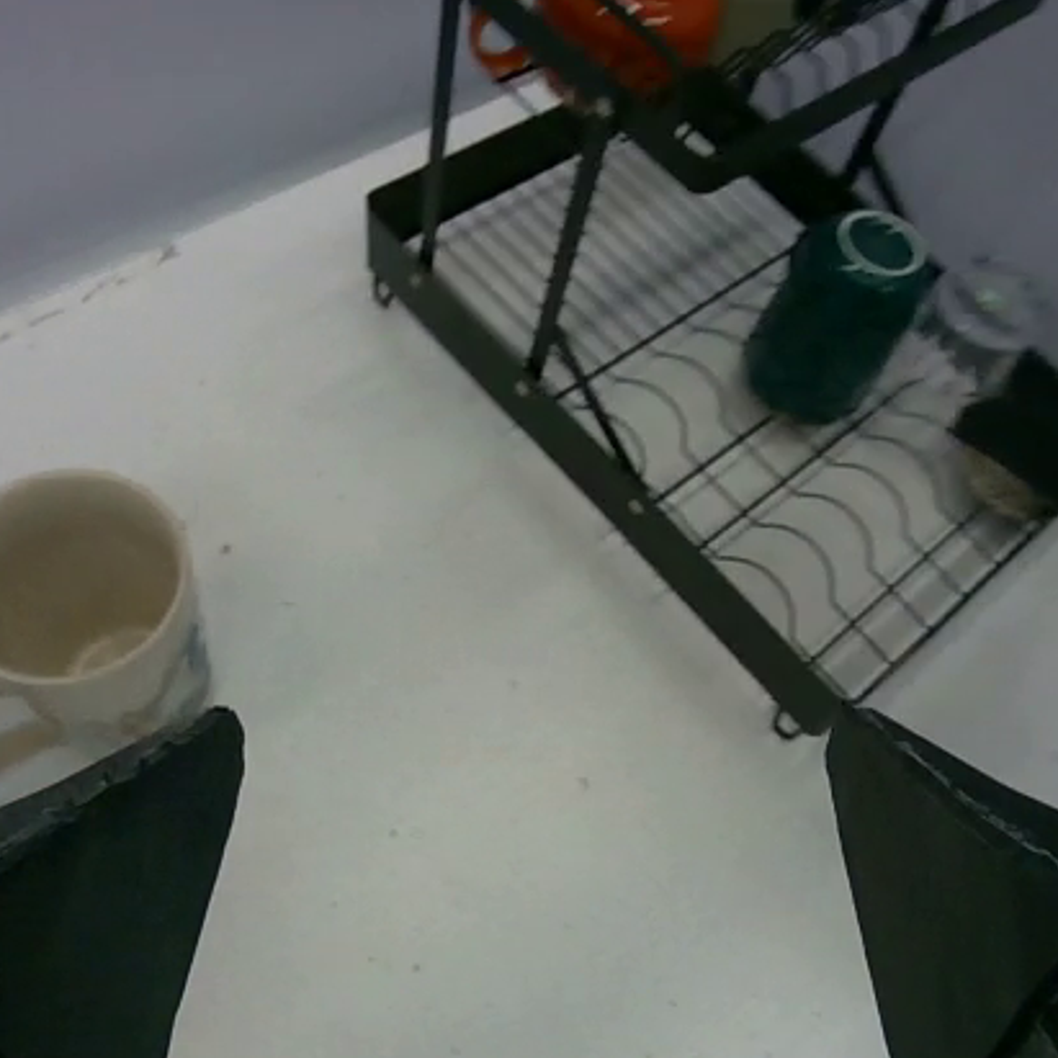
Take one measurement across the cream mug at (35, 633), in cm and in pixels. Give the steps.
Physical span ≈ 10.8 cm
Edges: (2, 491), (60, 741)
Apparent span = √((60 - 2)² + (741 - 491)²) = 257 px
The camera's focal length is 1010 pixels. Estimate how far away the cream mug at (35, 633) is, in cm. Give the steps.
Depth = focal length × physical span / apparent span = 1010 × 10.8 / 257 = 42.4 cm
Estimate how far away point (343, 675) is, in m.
0.527
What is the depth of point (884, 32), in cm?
72.2
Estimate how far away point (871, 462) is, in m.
0.636
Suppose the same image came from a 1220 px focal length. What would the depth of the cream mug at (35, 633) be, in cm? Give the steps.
Depth = focal length × physical span / apparent span = 1220 × 10.8 / 257 = 51.3 cm
